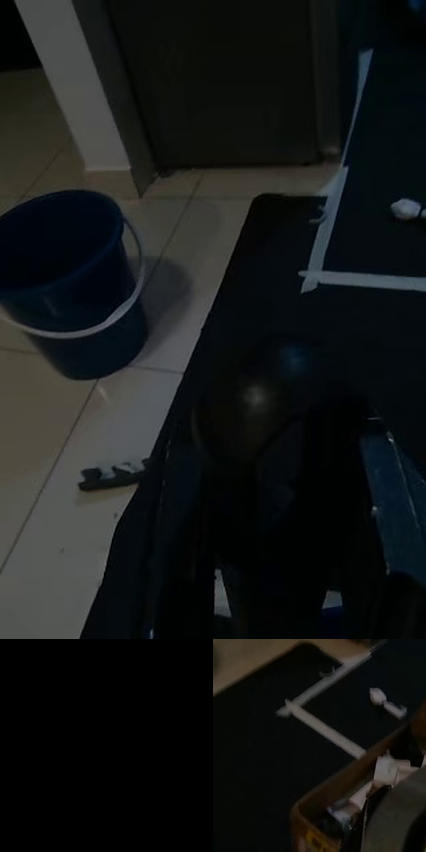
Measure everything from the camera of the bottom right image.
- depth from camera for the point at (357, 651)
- The point at (357, 651) sits about 112.5 centimeters away.
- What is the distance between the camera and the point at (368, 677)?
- 104.6 centimeters, roughly.
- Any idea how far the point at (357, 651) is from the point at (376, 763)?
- The distance is about 53.4 centimeters.
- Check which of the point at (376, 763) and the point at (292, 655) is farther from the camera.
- That's the point at (292, 655).
